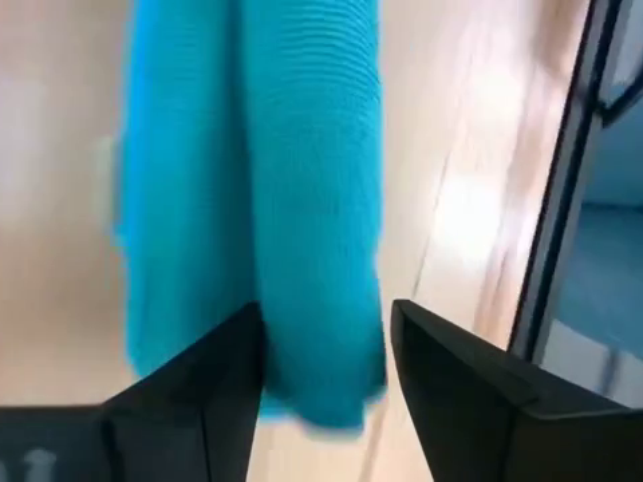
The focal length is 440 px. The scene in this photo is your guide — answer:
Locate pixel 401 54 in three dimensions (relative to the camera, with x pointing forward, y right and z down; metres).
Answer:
(0.137, 0.024, -0.058)

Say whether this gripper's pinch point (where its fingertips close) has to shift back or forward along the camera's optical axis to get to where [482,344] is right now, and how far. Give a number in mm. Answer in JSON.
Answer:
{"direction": "back", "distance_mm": 30}

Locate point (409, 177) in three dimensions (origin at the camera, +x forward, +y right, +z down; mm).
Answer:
(147, 29, -21)

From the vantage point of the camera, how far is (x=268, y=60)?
9.4 cm

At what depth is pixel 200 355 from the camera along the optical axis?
0.239 feet

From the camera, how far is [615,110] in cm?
18.1

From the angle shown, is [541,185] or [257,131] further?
[541,185]

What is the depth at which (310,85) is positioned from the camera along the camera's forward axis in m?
0.09

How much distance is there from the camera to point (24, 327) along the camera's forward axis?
0.340 ft

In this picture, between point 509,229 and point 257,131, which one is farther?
point 509,229

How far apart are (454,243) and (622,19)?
0.355 ft

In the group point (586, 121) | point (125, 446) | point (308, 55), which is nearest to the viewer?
point (125, 446)

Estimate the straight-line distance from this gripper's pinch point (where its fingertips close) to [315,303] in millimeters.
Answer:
18

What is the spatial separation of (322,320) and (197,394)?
0.124ft

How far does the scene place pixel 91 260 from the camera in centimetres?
10.8

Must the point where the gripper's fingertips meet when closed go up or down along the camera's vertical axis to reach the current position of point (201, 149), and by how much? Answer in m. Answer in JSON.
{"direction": "up", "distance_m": 0.042}

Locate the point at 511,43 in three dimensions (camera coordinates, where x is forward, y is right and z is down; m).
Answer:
(0.155, 0.065, -0.068)

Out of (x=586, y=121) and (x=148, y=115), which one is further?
(x=586, y=121)

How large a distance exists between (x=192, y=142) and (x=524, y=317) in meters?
0.15

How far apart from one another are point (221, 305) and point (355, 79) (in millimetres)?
62

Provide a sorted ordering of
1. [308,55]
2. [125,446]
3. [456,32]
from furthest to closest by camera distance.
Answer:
[456,32]
[308,55]
[125,446]

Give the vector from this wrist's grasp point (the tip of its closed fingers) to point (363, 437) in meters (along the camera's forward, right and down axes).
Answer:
(0.048, 0.014, 0.051)

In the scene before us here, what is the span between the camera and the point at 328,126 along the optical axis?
93 mm

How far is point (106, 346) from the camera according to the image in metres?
0.11

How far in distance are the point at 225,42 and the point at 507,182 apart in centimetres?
11.5

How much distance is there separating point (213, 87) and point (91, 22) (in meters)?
0.03

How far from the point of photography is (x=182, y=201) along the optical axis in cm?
10.3
